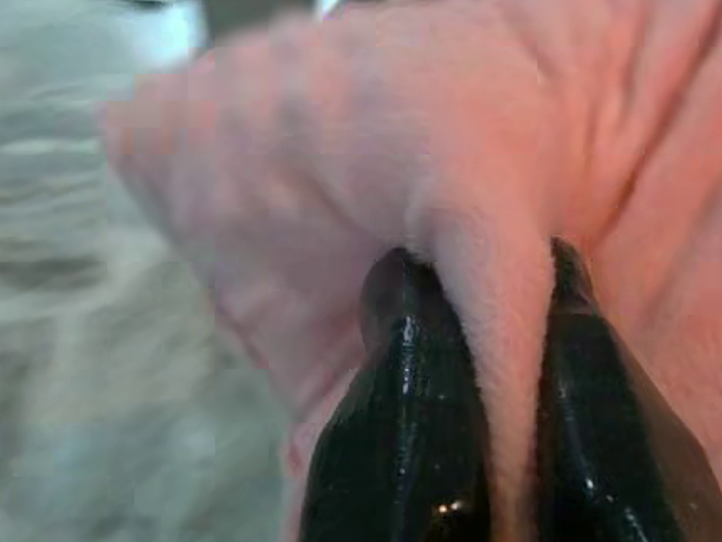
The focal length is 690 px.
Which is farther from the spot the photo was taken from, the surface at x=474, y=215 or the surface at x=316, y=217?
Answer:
The surface at x=316, y=217
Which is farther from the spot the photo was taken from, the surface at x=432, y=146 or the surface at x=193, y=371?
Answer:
The surface at x=193, y=371
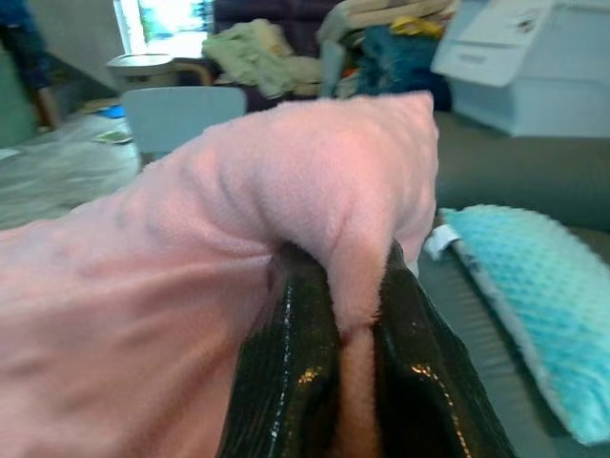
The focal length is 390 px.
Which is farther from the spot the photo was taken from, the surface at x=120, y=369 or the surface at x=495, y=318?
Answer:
The surface at x=495, y=318
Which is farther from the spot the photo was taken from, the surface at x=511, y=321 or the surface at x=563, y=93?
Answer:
The surface at x=563, y=93
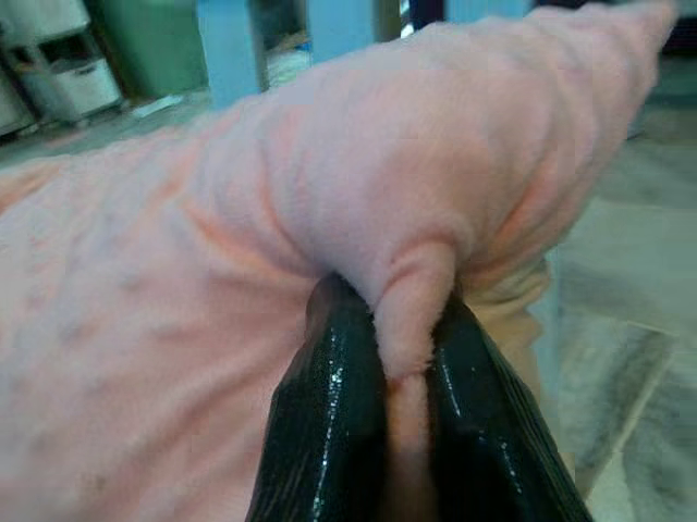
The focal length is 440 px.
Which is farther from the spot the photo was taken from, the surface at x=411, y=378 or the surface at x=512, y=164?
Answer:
The surface at x=512, y=164
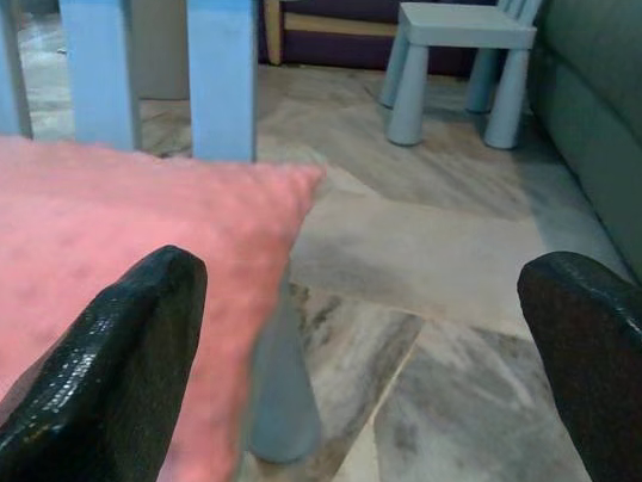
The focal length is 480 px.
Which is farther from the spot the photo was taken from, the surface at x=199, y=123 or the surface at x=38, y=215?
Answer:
The surface at x=199, y=123
